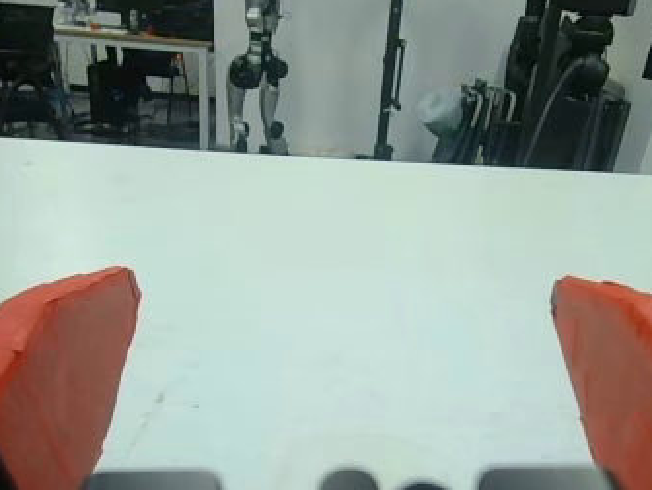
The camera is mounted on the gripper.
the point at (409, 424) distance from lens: 21.4 centimeters
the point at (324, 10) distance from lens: 298.4 centimeters
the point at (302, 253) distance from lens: 39.4 centimeters
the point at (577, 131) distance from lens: 169.2 centimeters
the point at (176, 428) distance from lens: 20.5 centimeters
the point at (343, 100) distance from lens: 307.1 centimeters
